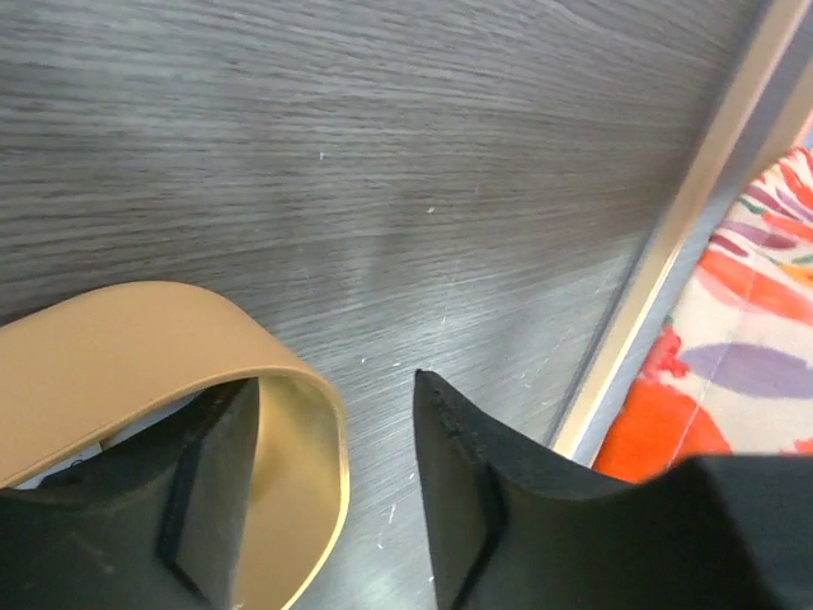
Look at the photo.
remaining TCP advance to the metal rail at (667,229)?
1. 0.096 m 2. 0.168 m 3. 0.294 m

2. 0.168 m

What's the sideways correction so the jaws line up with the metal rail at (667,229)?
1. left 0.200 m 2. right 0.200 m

2. right 0.200 m

